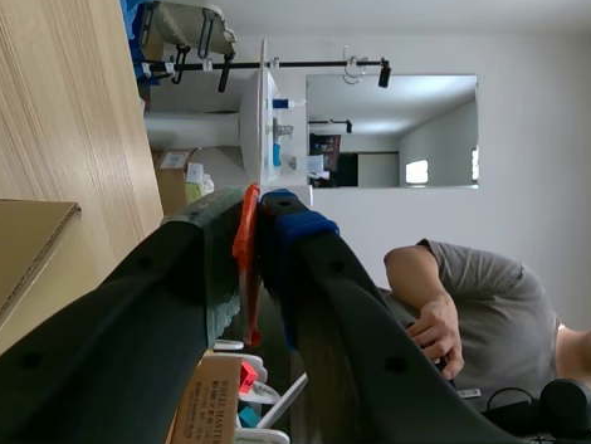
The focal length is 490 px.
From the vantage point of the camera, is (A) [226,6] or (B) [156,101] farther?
(B) [156,101]

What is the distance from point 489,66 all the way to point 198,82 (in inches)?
56.36

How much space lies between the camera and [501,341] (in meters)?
0.942

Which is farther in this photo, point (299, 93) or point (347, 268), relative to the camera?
point (299, 93)

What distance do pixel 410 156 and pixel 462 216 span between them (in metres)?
0.455

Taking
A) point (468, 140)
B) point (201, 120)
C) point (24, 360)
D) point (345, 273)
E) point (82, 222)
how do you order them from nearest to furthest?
point (24, 360) → point (345, 273) → point (82, 222) → point (201, 120) → point (468, 140)

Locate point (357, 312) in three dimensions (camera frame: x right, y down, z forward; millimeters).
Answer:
(10, 14, 77)

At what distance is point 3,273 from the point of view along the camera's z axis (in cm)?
14.1

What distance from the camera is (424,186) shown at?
8.072 feet

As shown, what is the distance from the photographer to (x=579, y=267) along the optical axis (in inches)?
95.26

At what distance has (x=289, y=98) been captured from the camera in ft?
8.081

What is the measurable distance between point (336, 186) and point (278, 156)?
36.3 cm

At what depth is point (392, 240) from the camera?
248.5 centimetres

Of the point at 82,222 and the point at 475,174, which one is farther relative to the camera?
the point at 475,174

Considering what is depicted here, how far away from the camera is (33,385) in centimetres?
5.9

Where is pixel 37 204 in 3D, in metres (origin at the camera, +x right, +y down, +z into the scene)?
(-0.088, -0.006, 0.167)

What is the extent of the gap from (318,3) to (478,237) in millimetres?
1361

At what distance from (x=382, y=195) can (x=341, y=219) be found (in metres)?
0.241

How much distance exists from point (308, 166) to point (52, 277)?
236.5cm

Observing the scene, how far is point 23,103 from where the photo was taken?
30.8 centimetres

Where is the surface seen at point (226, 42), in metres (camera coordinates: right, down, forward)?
(-0.294, -0.774, 2.070)

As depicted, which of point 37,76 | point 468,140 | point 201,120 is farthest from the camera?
point 468,140

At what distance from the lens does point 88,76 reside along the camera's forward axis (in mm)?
399
